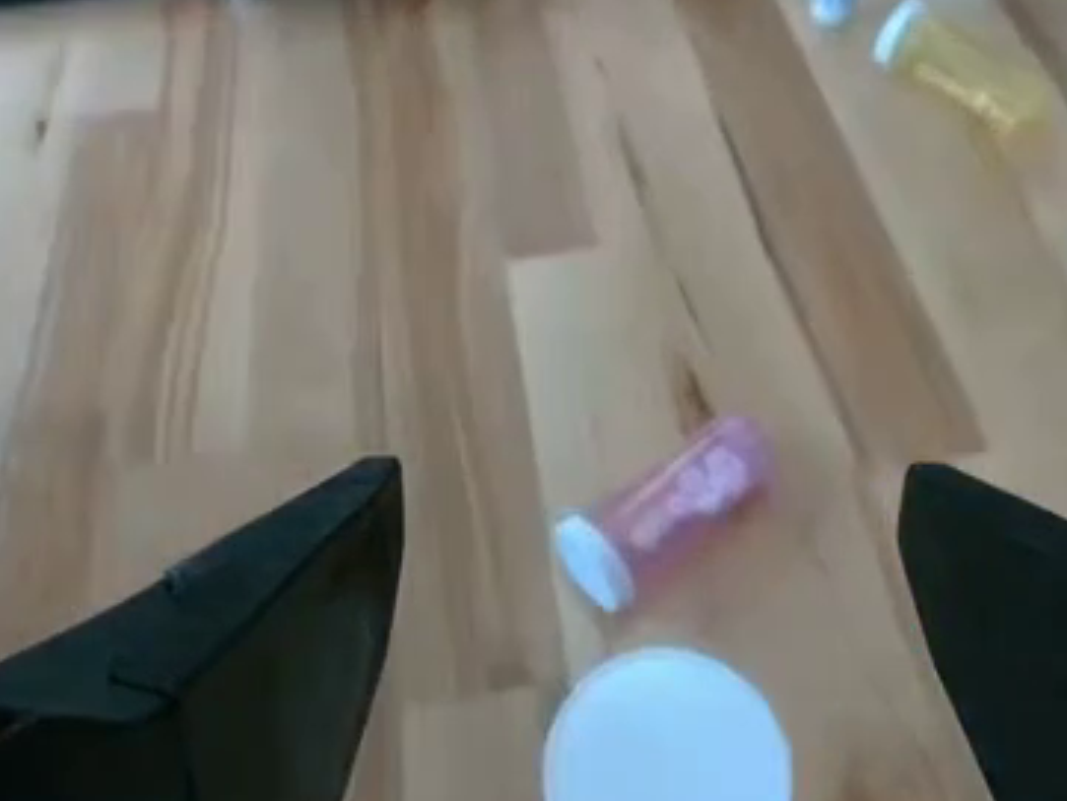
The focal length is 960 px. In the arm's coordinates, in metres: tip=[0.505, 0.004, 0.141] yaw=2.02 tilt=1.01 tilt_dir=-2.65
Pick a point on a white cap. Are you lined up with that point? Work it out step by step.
White cap: at (666, 755)
Spot straight below the gripper: (679, 731)
Error right in the image: about -0.003 m
Error up in the image: about -0.004 m
Image right, in the arm's axes = (cos(yaw), sin(yaw)) = (cos(2.02), sin(2.02)) = (-0.434, 0.901)
Image up, in the arm's axes = (-sin(yaw), cos(yaw)) = (-0.901, -0.434)
Move = error right * image right + error up * image up = -0.003 * (-0.434, 0.901) + (-0.004) * (-0.901, -0.434) = (0.005, -0.001) m
Goal = tip + move = (0.505, 0.004) + (0.005, -0.001) = (0.510, 0.003) m
Length of the move = sqrt(0.005^2 + (-0.001)^2) = 0.005 m
Lined up (within 0.02 m)? 0.005 < 0.02, so yes
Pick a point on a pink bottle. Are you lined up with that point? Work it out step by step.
Pink bottle: at (663, 512)
Spot straight below the gripper: (679, 731)
Error right in the image: about -0.001 m
Error up in the image: about 0.072 m
Image right, in the arm's axes = (cos(yaw), sin(yaw)) = (cos(2.02), sin(2.02)) = (-0.434, 0.901)
Image up, in the arm's axes = (-sin(yaw), cos(yaw)) = (-0.901, -0.434)
Move = error right * image right + error up * image up = -0.001 * (-0.434, 0.901) + 0.072 * (-0.901, -0.434) = (-0.064, -0.032) m
Goal = tip + move = (0.505, 0.004) + (-0.064, -0.032) = (0.441, -0.028) m
Length of the move = sqrt((-0.064)^2 + (-0.032)^2) = 0.072 m
Lined up (within 0.02 m)? 0.072 >= 0.02, so no
